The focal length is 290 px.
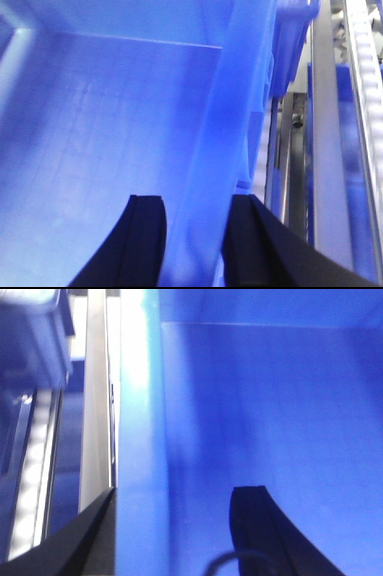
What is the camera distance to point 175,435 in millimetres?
279

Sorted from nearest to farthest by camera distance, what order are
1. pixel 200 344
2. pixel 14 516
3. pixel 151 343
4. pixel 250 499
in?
pixel 250 499 < pixel 151 343 < pixel 200 344 < pixel 14 516

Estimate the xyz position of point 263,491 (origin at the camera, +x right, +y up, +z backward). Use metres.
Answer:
(0.028, -0.026, -0.106)

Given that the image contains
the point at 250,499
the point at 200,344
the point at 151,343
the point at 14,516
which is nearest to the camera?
the point at 250,499

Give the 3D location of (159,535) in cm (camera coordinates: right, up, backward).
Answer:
(-0.9, -4.1, -10.5)

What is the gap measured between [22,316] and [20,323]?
0.037 feet

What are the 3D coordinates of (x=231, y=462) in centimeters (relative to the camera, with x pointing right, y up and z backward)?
(4.4, -4.0, -27.2)

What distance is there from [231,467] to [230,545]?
2.57 inches

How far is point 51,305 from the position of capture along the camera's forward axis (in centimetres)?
34.2

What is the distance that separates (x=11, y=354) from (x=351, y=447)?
0.431 m

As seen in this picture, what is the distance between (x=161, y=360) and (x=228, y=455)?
0.152 metres

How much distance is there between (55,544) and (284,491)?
0.225 metres

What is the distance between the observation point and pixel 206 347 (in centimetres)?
31.6

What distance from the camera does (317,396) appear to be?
0.311 meters

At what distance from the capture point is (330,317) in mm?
332

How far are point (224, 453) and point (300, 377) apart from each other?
0.404 ft

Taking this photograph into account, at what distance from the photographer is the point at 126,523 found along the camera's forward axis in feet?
0.323

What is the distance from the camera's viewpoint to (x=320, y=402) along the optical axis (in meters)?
0.309

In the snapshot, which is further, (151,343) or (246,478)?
(246,478)

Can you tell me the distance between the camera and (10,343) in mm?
384

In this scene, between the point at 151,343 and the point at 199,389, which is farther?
the point at 199,389

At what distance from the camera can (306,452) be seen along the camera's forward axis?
0.284 metres

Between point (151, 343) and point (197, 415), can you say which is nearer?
point (151, 343)
